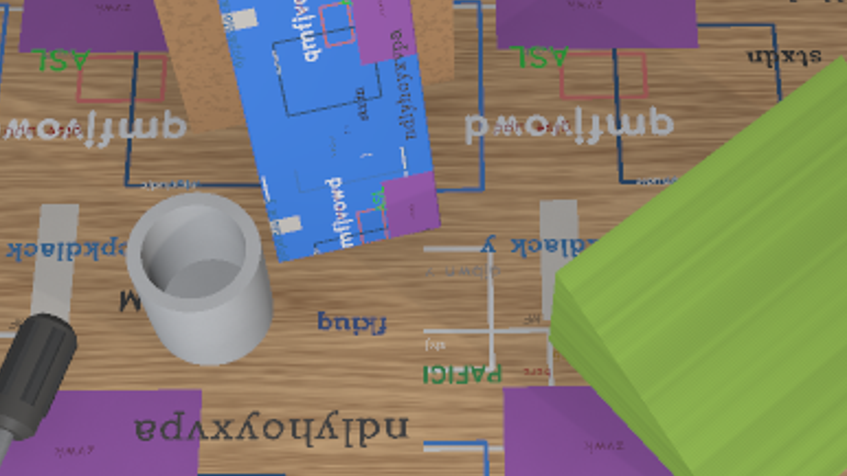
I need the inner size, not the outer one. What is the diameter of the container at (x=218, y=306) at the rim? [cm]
3.5

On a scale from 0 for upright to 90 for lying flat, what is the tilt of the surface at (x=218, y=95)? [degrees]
0

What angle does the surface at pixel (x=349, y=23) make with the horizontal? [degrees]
67

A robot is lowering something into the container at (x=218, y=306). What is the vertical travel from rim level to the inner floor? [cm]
3.9

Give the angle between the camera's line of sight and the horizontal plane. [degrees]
62

